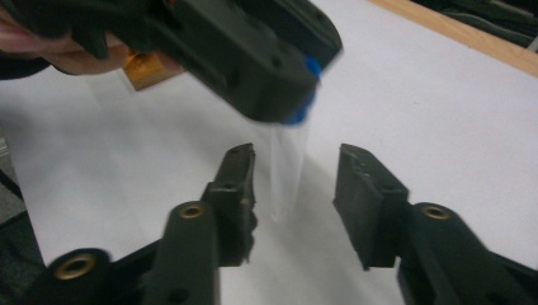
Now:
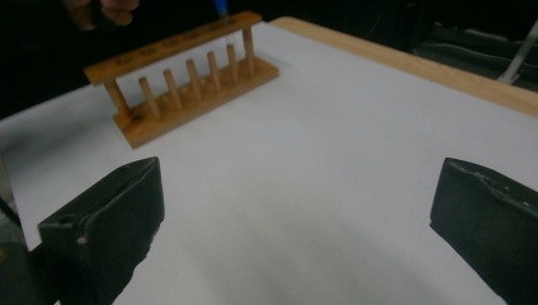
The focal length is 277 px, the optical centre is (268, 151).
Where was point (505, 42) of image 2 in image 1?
[530, 18]
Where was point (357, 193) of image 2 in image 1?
[383, 161]
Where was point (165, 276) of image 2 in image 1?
hidden
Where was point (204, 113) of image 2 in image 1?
hidden
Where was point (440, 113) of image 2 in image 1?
[477, 83]
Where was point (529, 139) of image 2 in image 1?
out of view
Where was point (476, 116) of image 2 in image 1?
[516, 90]
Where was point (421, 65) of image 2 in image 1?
[457, 29]
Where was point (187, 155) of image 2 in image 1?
[197, 103]
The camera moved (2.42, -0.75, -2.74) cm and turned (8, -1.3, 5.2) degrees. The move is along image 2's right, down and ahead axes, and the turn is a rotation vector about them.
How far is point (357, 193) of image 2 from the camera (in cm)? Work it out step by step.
Match in image 1: (383, 161)
Lens distortion: small
Without the rotation = (383, 161) rotated by (-8, 1.3, -5.2) degrees = (394, 189)
Parallax in x = 394 - 357 = 37 px
Pixels from centre = 394 - 268 = 126 px
Depth = (focal length · move right - pixels from centre · move ahead) / parallax = (277 · 2.42 - 126 · (-2.74)) / 37 = (670.34 - (-345.24)) / 37 = 1015.58 / 37 = 27.4 cm
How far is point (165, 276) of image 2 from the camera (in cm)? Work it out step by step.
Match in image 1: hidden, so can't triangulate
Estimated depth ≈ 22.6 cm
